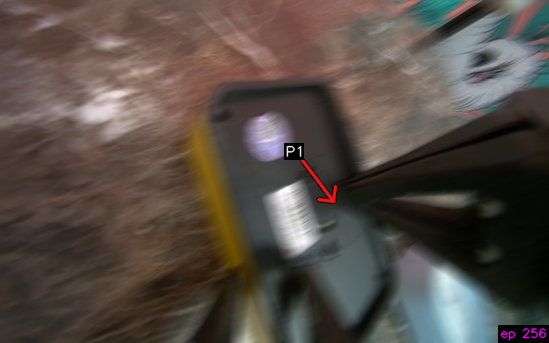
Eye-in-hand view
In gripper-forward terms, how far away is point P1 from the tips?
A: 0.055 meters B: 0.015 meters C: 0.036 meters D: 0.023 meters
C
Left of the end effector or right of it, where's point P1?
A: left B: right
B
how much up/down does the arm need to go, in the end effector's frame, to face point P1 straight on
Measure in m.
up 0.015 meters
